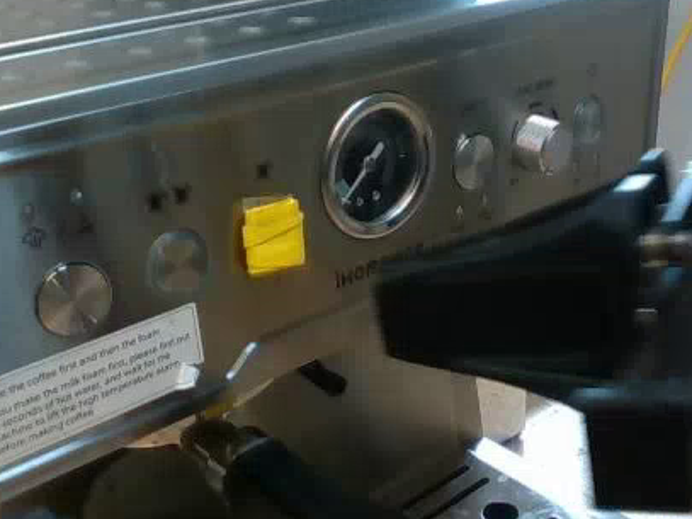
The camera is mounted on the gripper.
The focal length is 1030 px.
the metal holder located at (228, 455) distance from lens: 33.0 cm
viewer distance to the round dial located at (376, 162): 32.4 cm
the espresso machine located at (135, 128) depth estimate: 26.6 cm
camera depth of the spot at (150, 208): 27.5 cm
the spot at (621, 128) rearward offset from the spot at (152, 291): 12.1 cm
